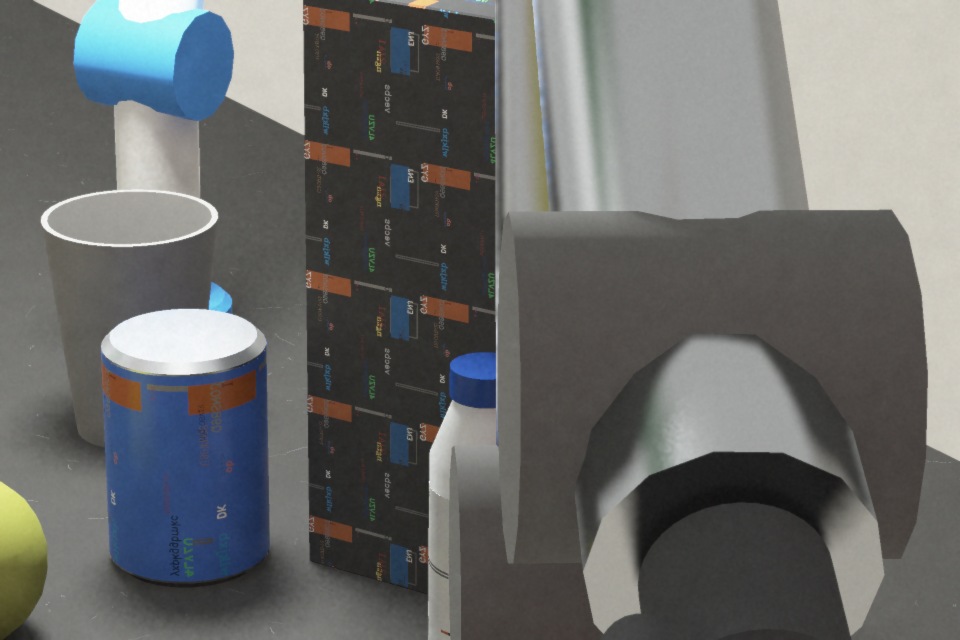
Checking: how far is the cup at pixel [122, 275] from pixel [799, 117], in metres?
Around 3.8 m
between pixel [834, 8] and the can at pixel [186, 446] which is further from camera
Pixel [834, 8]
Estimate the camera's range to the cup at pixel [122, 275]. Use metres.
Around 1.3 m
